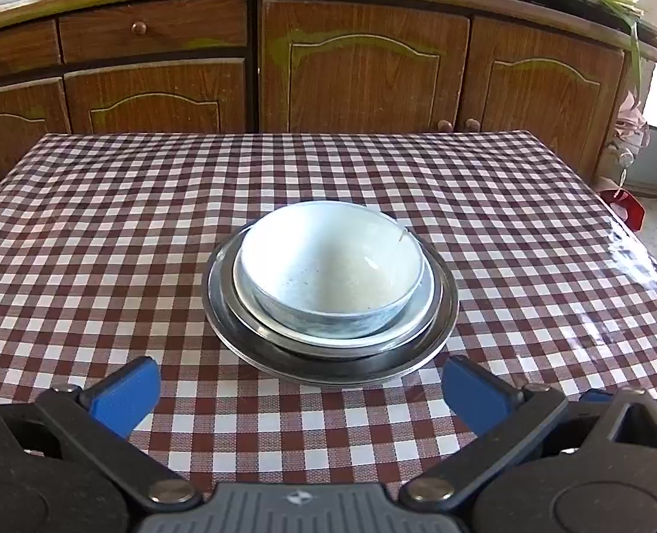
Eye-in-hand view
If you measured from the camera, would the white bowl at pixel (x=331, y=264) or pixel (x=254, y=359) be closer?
Pixel (x=254, y=359).
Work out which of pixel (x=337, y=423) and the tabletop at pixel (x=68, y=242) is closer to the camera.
Pixel (x=337, y=423).
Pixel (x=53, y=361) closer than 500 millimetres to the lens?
Yep.
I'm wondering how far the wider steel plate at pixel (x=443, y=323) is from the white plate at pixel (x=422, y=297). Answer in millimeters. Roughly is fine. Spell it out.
Thirty-eight millimetres.
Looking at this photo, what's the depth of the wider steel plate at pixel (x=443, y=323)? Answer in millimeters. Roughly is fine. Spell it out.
Three hundred thirty-four millimetres.
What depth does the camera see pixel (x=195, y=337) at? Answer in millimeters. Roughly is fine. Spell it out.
Three hundred forty-two millimetres.
